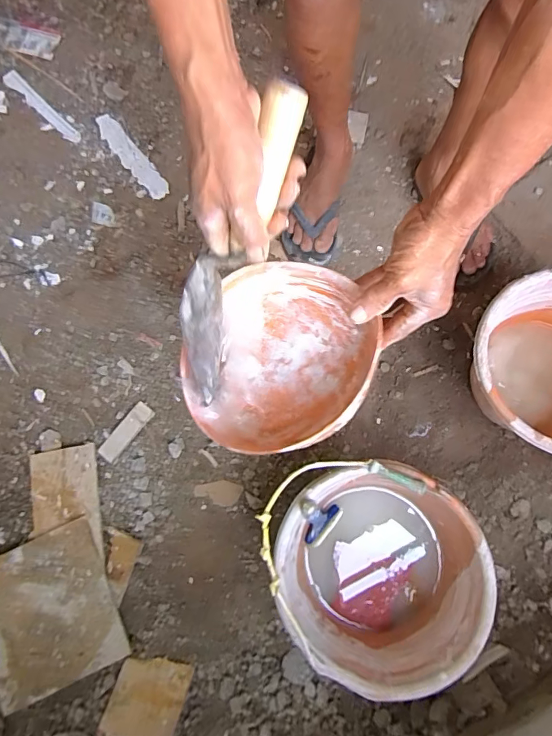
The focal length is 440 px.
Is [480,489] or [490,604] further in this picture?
[480,489]

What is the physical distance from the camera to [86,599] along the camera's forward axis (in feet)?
2.51

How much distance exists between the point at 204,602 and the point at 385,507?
0.35 m

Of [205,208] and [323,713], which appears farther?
[323,713]

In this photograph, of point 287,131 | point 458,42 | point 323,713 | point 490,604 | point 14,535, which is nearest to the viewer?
point 287,131

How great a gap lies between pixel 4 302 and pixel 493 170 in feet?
2.91

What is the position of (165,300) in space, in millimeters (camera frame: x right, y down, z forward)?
(-217, -134, 874)

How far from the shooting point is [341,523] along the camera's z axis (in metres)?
0.71

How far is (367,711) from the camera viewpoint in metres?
0.70

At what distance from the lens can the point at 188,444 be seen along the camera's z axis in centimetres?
82.1

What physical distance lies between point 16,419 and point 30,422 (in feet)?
0.09

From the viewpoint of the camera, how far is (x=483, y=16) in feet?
1.71

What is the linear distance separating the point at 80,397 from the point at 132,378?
4.11 inches

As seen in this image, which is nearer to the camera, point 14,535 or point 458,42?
point 14,535

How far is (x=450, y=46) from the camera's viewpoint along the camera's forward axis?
3.041 feet

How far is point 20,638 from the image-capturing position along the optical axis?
2.517 ft

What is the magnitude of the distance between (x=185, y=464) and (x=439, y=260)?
0.60 meters

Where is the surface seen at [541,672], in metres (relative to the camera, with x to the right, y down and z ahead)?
(0.412, 0.470, 0.684)

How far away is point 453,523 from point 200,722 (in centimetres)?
51.6

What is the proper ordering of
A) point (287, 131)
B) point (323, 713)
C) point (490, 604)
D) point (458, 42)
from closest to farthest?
point (287, 131), point (490, 604), point (323, 713), point (458, 42)

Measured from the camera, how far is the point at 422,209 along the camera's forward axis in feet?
1.26

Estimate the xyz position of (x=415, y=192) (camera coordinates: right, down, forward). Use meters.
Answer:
(0.279, -0.351, 0.859)

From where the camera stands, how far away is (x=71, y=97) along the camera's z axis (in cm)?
95.3
